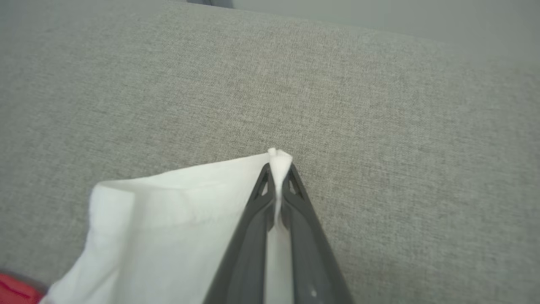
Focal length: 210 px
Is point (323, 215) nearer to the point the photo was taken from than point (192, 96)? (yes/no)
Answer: Yes
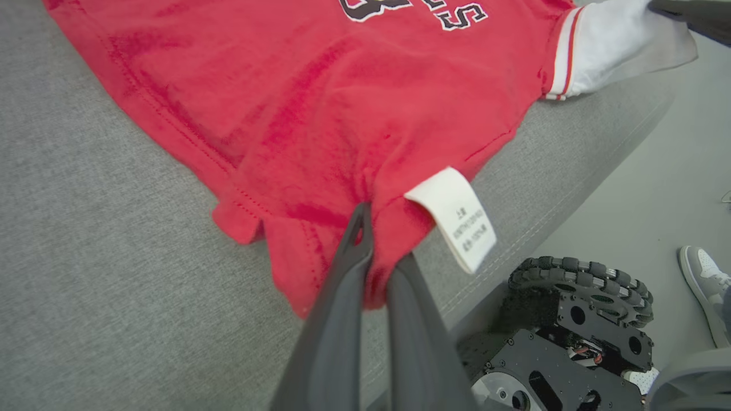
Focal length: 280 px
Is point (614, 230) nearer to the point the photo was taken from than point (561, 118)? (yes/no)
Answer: No
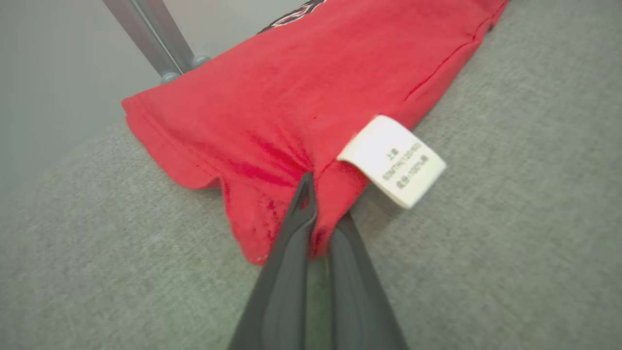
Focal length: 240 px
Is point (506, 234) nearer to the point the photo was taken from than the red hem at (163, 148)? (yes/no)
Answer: Yes
